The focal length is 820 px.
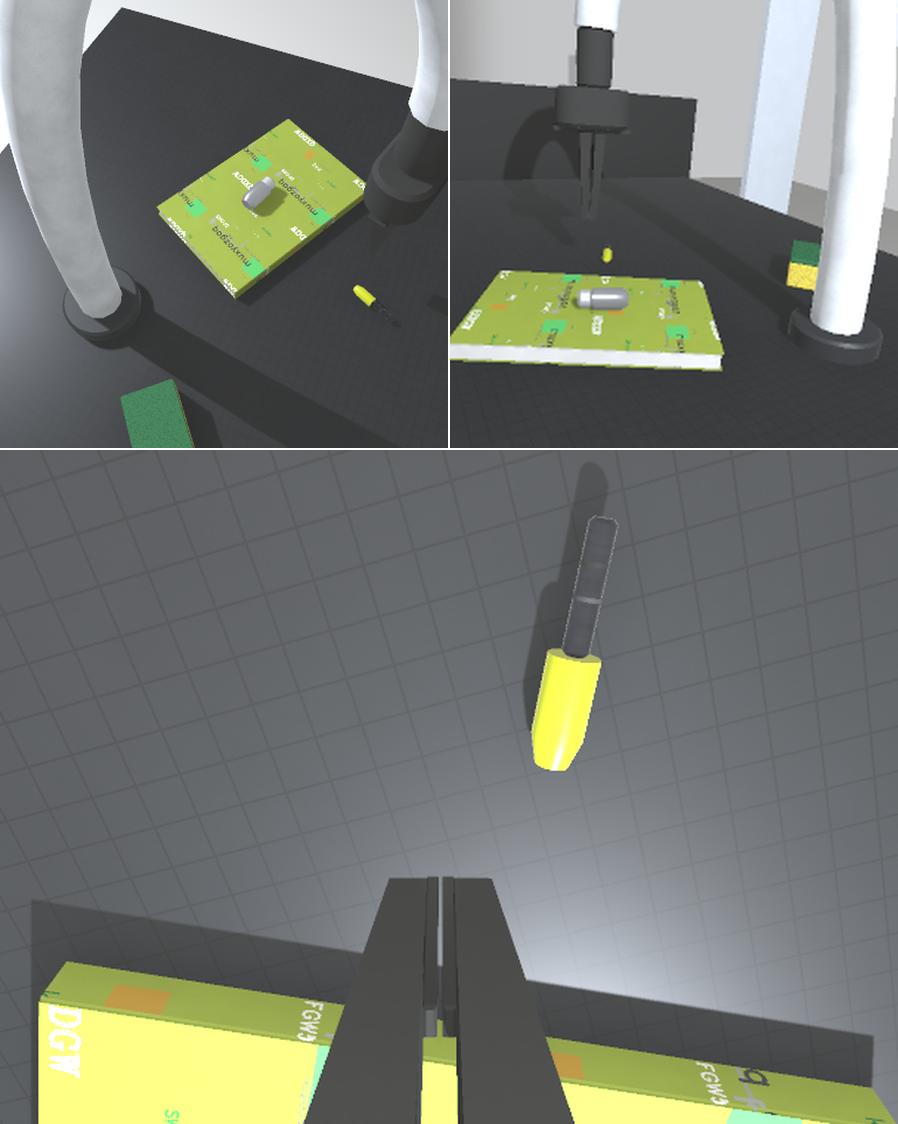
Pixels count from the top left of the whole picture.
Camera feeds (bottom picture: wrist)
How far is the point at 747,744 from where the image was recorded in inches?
7.91

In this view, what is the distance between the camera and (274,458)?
0.176 meters

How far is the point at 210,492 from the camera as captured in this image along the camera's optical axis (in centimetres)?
17.8

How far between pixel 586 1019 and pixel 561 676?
0.103 metres

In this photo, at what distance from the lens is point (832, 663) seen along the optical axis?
193 millimetres

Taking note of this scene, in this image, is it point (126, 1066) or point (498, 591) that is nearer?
point (498, 591)

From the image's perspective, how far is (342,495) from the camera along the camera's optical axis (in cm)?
17.9

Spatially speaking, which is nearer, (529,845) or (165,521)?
(165,521)

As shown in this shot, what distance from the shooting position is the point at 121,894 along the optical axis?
0.215 m

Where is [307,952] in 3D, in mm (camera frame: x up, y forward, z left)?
(-45, 222, 39)

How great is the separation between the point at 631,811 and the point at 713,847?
0.079 ft

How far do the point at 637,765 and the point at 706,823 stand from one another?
2.5 cm

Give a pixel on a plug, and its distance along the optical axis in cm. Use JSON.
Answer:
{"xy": [573, 657], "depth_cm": 18.4}

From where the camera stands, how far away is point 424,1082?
0.715 ft

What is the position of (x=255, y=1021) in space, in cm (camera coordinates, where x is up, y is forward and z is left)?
(-6.2, 21.5, 5.1)

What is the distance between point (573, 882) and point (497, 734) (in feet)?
0.150

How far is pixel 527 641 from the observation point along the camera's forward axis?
0.191m
